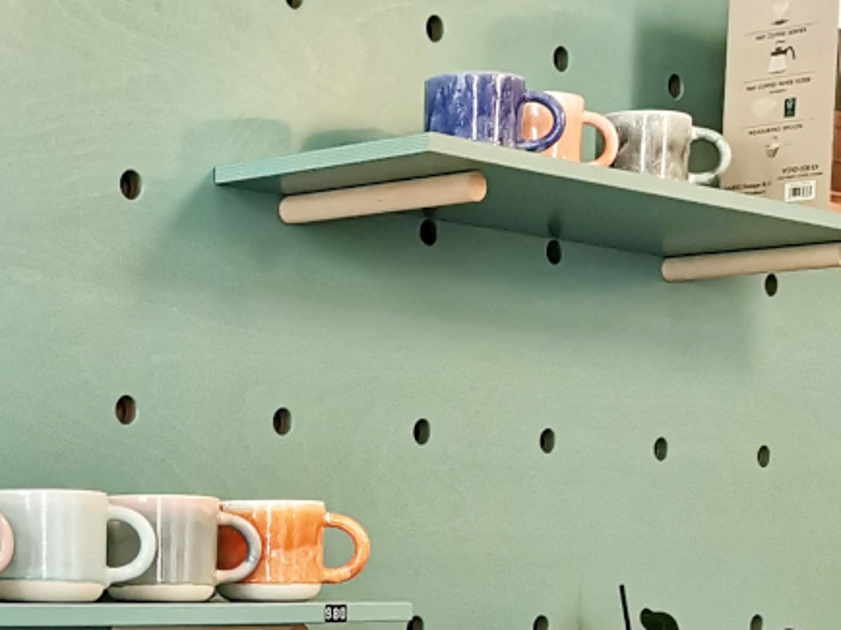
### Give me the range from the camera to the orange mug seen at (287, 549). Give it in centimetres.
213.2

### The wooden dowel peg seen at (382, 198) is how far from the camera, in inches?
89.8

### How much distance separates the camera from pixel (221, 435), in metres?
2.327

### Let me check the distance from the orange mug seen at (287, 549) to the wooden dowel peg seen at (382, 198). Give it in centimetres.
31.3

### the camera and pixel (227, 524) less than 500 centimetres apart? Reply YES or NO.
YES

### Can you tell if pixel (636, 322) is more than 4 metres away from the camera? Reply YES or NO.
NO

